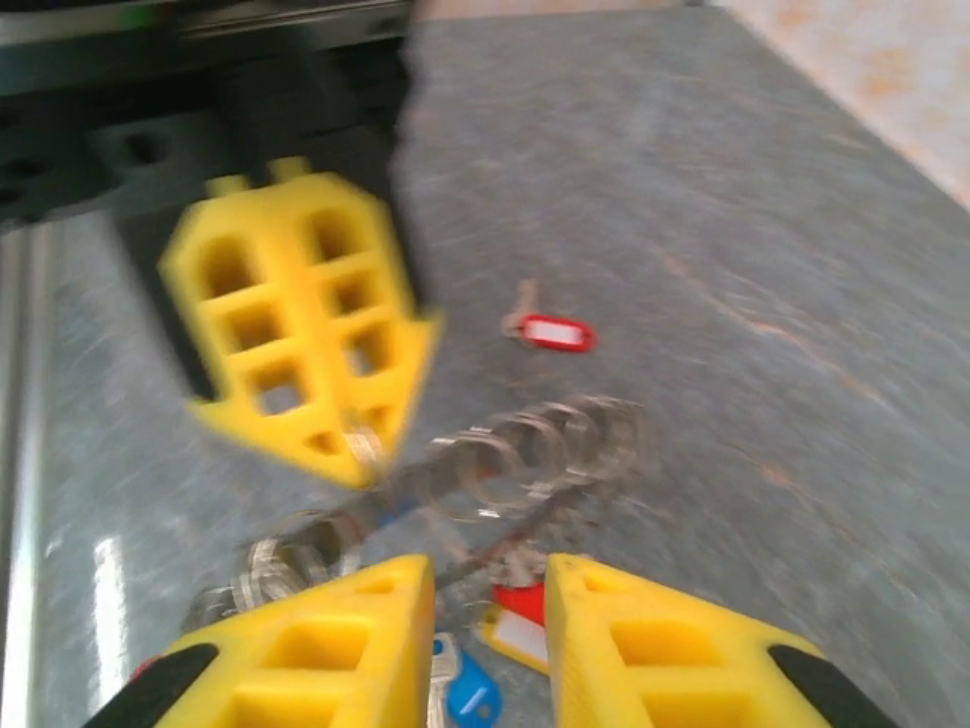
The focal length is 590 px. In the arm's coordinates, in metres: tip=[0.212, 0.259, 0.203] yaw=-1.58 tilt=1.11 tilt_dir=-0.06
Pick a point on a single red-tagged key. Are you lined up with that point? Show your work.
Single red-tagged key: pixel (552, 331)
Going straight down, the gripper lands at: (439, 721)
Error right in the picture ~ 0.058 m
Error up in the picture ~ 0.210 m
Picture right, in the arm's axes = (cos(yaw), sin(yaw)) = (cos(-1.58), sin(-1.58)) = (-0.009, -1.000)
Picture up, in the arm's axes = (-sin(yaw), cos(yaw)) = (1.000, -0.009)
Move = error right * picture right + error up * picture up = 0.058 * (-0.009, -1.000) + 0.210 * (1.000, -0.009) = (0.209, -0.060) m
Goal = tip + move = (0.212, 0.259) + (0.209, -0.060) = (0.421, 0.199) m
Distance to move = sqrt(0.209**2 + (-0.060)**2) = 0.217 m
Lined up (within 0.02 m)? 0.217 >= 0.02, so no
